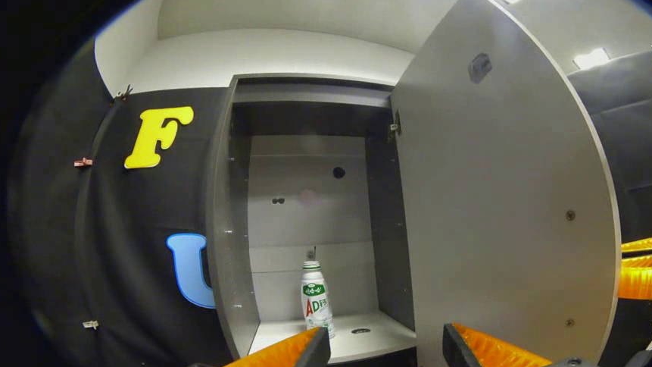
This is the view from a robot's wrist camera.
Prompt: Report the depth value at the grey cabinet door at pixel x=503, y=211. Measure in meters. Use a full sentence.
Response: The photo places the grey cabinet door at pixel x=503, y=211 at a depth of 0.205 m.

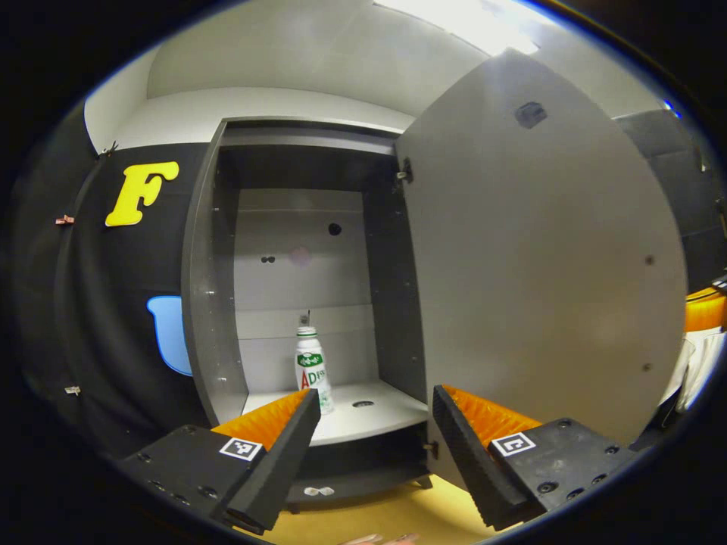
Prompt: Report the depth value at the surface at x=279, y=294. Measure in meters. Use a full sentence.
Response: The photo places the surface at x=279, y=294 at a depth of 0.563 m.

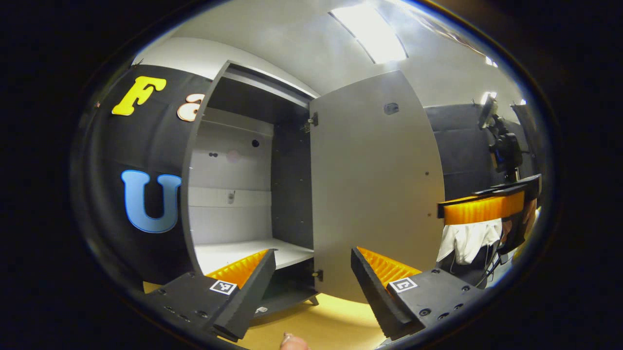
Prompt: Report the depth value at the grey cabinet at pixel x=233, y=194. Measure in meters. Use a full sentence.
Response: The photo places the grey cabinet at pixel x=233, y=194 at a depth of 0.535 m.

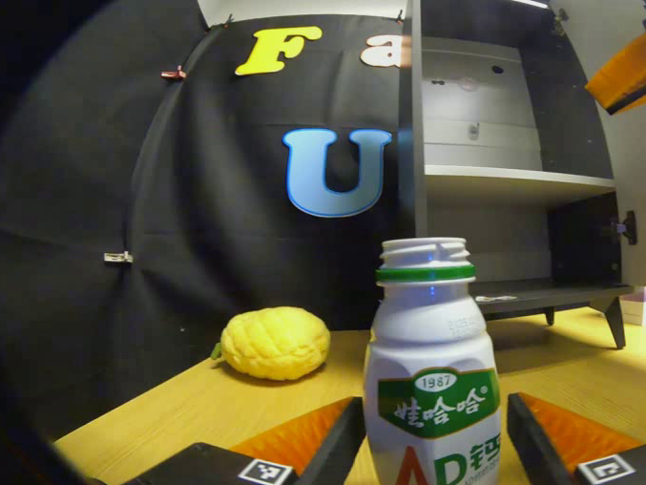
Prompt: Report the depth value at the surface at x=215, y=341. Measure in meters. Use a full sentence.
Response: The photo places the surface at x=215, y=341 at a depth of 0.840 m.

